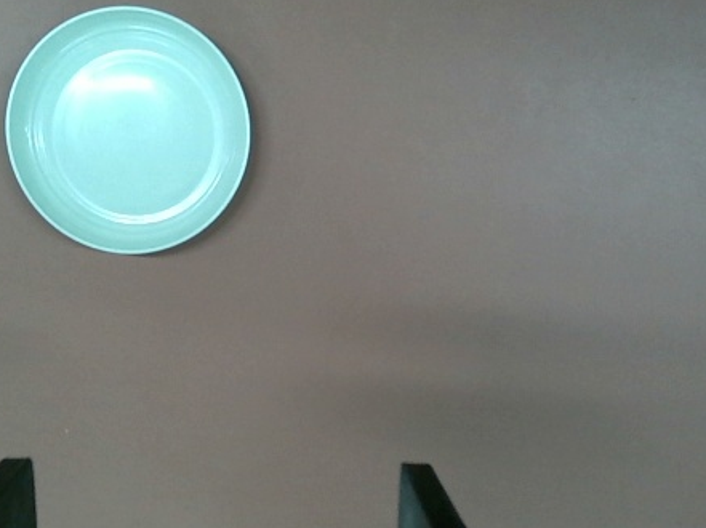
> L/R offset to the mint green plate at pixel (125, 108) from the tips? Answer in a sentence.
Measured left/right from the fingertips, the mint green plate sits 101 mm to the left.
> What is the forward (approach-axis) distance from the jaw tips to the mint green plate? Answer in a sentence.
The gripper's remaining advance to be level with the mint green plate is 375 mm.
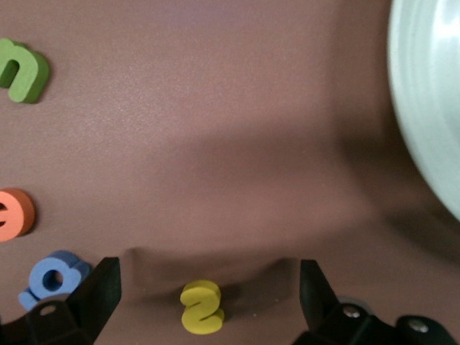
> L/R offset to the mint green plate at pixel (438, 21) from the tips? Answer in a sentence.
Measured left/right from the fingertips, the mint green plate sits 100 mm to the right.
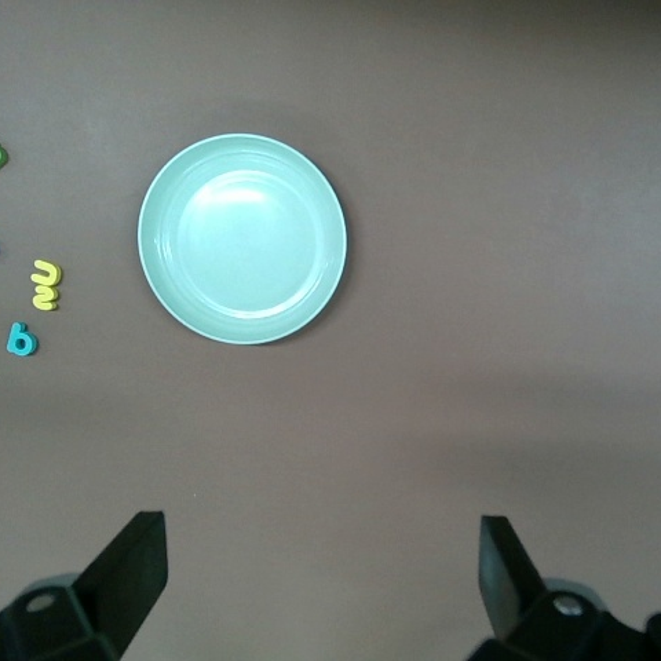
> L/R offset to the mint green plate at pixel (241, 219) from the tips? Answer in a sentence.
Measured left/right from the fingertips, the mint green plate sits 105 mm to the left.
